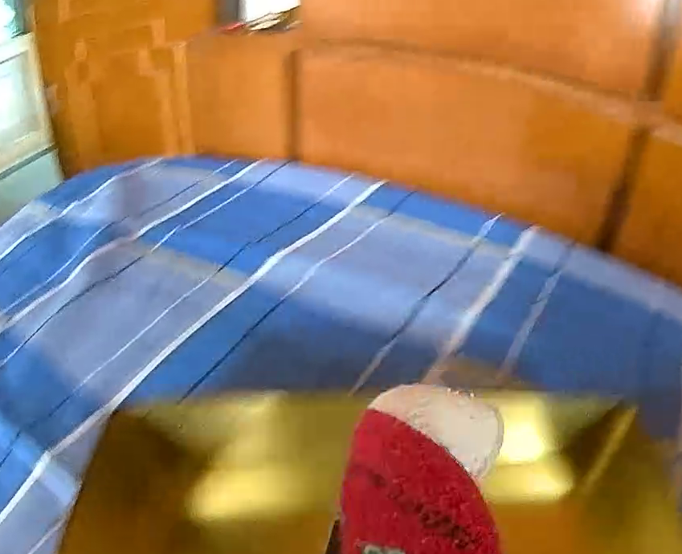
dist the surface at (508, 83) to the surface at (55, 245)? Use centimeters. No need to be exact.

50 cm.

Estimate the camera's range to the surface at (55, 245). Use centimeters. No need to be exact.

49 cm.

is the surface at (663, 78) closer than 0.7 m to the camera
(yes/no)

Yes.

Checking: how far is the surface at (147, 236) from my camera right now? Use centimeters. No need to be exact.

49 cm.

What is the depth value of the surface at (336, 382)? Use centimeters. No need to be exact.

31 cm.

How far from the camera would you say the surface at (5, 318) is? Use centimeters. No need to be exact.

39 cm.

